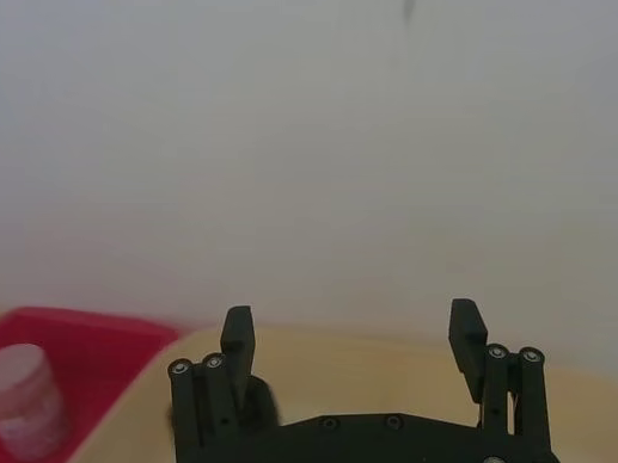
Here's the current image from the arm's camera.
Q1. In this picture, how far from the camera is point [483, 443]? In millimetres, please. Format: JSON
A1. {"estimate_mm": 105}

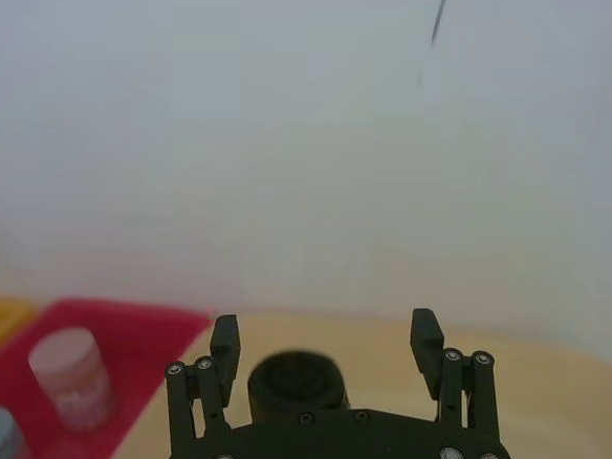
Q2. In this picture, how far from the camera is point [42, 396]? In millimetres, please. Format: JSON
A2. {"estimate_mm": 389}

